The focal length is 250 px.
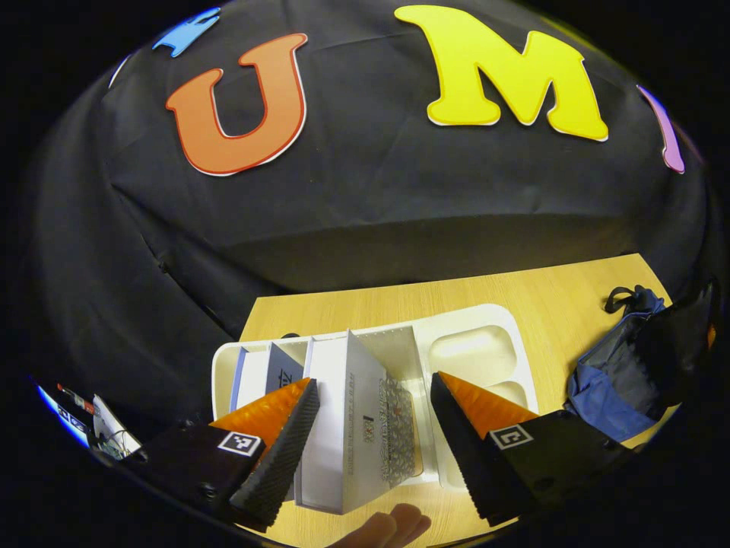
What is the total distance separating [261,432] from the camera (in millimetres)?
74

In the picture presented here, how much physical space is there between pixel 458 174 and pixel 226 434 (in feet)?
1.409

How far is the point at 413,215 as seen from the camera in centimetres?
40.2

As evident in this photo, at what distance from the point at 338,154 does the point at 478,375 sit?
393mm

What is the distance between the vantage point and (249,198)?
40.1 cm

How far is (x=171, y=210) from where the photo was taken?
397mm

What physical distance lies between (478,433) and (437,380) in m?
0.064

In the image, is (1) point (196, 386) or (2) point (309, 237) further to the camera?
(1) point (196, 386)

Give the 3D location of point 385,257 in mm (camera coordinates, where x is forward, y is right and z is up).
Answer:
(474, 41, 37)

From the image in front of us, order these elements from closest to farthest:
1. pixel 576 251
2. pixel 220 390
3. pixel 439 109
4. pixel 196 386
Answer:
1. pixel 220 390
2. pixel 439 109
3. pixel 576 251
4. pixel 196 386

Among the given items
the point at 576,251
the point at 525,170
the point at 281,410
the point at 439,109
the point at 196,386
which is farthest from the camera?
the point at 196,386

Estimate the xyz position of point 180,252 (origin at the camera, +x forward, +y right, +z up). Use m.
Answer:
(0.506, -0.496, 0.068)

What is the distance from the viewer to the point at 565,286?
0.399 metres

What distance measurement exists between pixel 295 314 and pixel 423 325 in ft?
1.203

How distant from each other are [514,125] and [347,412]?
17.99 inches

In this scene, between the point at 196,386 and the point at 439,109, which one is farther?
the point at 196,386

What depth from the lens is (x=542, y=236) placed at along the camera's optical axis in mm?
390

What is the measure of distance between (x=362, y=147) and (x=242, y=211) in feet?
0.881

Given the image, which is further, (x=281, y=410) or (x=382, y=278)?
(x=382, y=278)

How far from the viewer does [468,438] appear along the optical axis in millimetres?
69

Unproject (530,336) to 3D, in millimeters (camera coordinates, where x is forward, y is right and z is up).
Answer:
(346, 297, -126)

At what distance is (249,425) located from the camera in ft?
0.254

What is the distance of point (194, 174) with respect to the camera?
35.2cm
